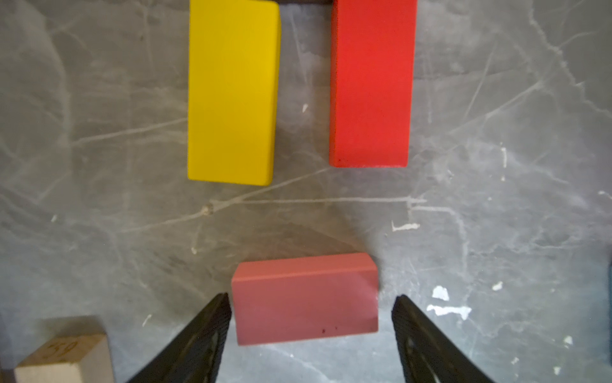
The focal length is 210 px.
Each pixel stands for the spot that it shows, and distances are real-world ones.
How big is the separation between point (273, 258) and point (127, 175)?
72mm

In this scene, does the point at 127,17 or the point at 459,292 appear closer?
the point at 127,17

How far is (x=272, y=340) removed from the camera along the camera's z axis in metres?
0.09

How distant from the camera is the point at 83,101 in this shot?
3.41 inches

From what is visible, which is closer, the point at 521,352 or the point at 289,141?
the point at 289,141

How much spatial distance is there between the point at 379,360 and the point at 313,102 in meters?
0.12

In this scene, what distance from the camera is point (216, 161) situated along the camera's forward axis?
79mm

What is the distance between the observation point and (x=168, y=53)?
3.40 inches

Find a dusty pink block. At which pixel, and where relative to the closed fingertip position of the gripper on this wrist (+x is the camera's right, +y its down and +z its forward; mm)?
(304, 298), offset (-1, -7, -8)

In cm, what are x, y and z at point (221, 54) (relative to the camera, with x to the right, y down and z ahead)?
(-3.0, -4.3, 7.4)

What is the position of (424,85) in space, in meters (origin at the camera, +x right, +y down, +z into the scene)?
(0.051, -0.041, 0.095)

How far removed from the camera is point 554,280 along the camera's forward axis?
0.366 ft

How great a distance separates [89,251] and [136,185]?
0.04 meters

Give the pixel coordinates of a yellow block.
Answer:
[232,92]

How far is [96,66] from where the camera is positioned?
0.09 meters

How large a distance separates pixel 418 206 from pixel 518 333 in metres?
0.09

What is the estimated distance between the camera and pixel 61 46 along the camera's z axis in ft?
0.27

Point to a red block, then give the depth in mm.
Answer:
(372, 83), 79 mm

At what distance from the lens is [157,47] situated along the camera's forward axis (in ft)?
0.28
